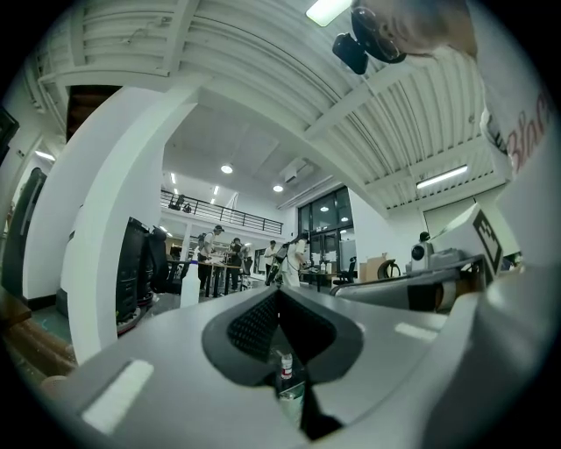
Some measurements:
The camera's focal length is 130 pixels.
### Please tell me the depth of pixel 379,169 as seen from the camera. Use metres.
Relative to the camera, pixel 379,169 sits at a depth of 2.03m.

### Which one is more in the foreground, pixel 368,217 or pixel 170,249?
From the camera's viewpoint, the closer of pixel 368,217 and pixel 170,249 is pixel 368,217.

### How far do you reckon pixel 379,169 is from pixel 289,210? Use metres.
Pixel 289,210 lies at a distance from pixel 379,169 of about 5.85m.

